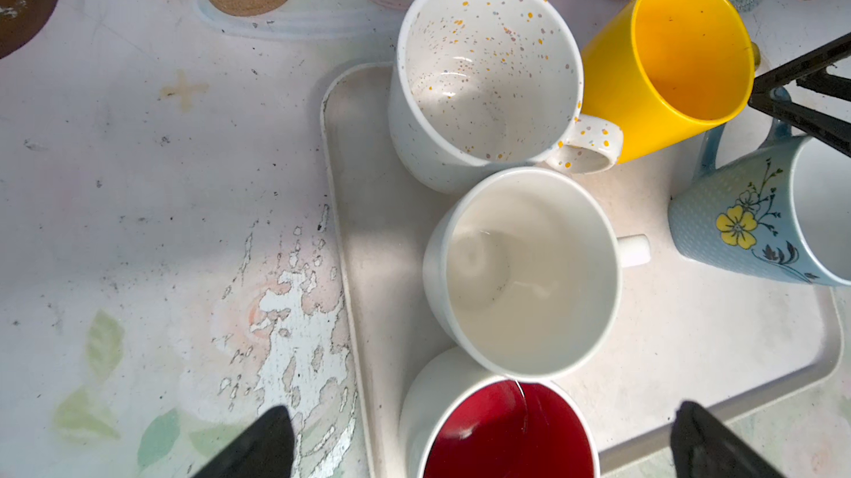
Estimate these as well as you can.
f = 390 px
**To get the speckled cream mug near (487, 77) sliding toward the light blue mug near (781, 221), which side of it do I hit, right or left, camera view?**
Left.

**Imagine showing someone this image flipped left-to-right; which object would they see farther right, the light blue mug near (781, 221) or the red-lined mug near (505, 448)?**
The red-lined mug.

**Rejecting the object shown lower in the frame, which of the light blue mug near (781, 221) or the red-lined mug near (505, 448) would be chosen?**
The light blue mug.

